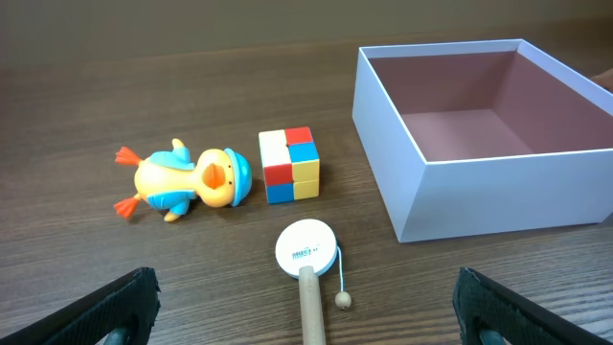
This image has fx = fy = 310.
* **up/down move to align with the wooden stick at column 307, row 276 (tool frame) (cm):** down 10
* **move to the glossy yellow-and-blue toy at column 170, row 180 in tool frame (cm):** left 12, then down 5, then forward 17
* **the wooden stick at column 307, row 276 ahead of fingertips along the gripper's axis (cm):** 10
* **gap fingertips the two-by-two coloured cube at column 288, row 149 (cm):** 19
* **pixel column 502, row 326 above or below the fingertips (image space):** below
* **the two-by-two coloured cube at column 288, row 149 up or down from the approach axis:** down
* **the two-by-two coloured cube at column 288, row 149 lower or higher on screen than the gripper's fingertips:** higher
